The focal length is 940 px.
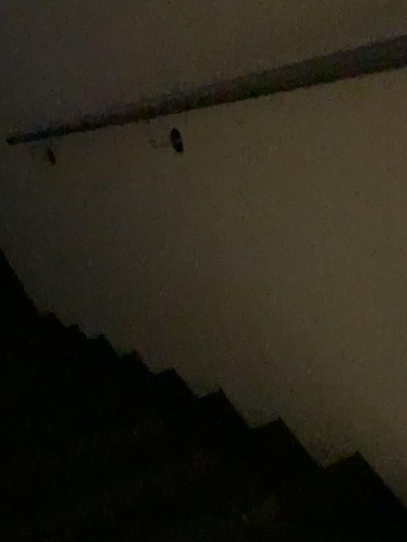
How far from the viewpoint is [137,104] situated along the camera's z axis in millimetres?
2311

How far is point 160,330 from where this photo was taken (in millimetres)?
2717

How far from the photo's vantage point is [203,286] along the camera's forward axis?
7.60 feet

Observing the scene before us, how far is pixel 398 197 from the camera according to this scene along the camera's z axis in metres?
1.50

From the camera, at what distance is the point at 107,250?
292cm

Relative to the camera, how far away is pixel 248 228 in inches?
79.1

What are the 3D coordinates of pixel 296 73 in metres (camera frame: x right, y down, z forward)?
(0.15, -0.32, 1.57)

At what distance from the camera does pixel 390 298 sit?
1606 mm

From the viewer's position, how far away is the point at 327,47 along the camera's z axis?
1.56 m

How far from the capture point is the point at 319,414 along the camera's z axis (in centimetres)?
197
